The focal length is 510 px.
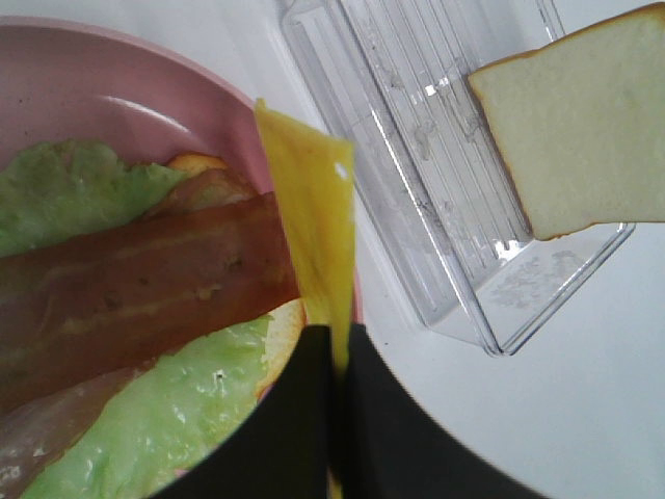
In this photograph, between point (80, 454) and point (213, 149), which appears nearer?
point (80, 454)

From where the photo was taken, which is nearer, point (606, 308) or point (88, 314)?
point (88, 314)

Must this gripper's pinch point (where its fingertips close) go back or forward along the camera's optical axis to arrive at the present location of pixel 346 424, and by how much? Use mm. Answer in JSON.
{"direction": "back", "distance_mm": 29}

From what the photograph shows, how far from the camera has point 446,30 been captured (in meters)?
0.291

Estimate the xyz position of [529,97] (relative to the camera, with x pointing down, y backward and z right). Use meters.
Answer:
(-0.069, -0.275, 0.106)

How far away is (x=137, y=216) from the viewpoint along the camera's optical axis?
17.5cm

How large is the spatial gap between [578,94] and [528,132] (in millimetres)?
34

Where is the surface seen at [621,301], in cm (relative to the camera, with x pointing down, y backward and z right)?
(5.3, -36.4, 20.5)

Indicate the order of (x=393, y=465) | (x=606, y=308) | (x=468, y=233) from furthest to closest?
(x=606, y=308)
(x=468, y=233)
(x=393, y=465)

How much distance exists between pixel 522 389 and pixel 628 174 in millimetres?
135

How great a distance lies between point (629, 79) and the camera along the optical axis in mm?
238

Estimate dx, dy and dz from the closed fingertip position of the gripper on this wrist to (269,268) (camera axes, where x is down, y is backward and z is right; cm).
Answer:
(-1.6, -6.7, -2.2)

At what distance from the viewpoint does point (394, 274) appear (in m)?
0.262

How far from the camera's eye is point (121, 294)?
0.164 metres

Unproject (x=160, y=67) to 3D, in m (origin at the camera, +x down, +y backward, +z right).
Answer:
(-0.056, -0.182, -0.060)

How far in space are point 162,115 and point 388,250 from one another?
12.4cm

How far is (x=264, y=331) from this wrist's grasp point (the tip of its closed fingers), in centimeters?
7.6

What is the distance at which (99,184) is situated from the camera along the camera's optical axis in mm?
169

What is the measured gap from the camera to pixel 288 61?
0.240 metres

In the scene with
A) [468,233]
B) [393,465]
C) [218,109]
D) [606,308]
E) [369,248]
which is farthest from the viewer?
[606,308]

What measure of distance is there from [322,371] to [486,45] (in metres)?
0.269

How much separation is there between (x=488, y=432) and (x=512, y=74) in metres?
0.197

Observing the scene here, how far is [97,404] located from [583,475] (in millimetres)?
304

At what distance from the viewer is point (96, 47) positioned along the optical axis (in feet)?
0.562

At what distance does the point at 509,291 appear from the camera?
0.904ft

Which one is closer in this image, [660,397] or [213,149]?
[213,149]

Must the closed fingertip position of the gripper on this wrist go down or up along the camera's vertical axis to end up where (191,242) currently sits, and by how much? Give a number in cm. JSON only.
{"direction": "up", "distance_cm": 2.6}
